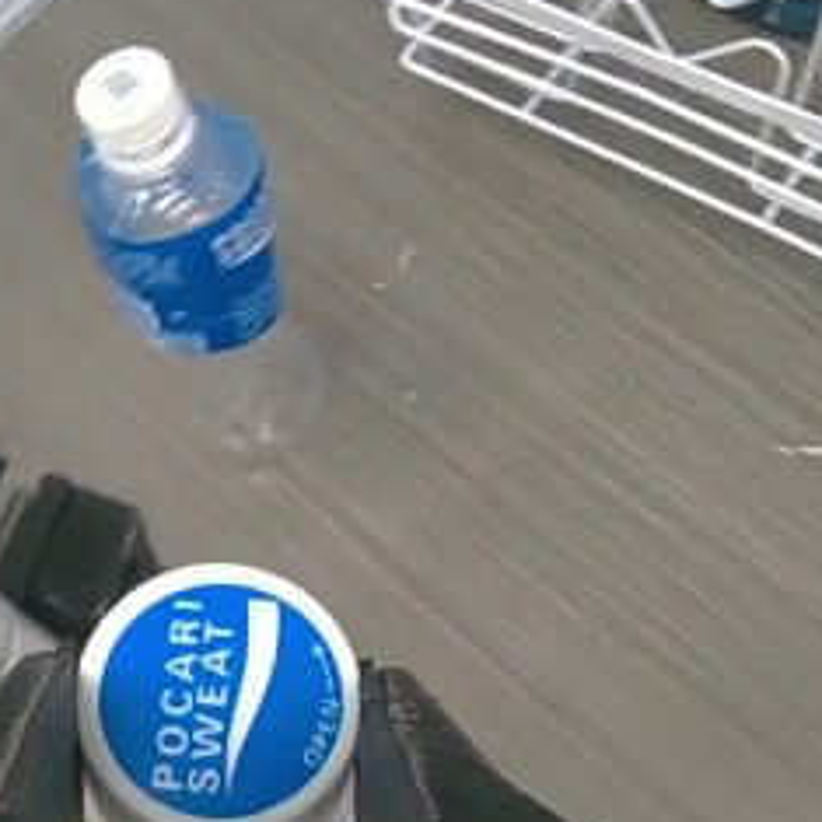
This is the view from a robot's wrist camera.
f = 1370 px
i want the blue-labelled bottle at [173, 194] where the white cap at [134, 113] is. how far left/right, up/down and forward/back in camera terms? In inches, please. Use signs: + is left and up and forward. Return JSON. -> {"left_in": 0.4, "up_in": 0.7, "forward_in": -0.8}
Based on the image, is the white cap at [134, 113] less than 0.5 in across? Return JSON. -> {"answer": false}
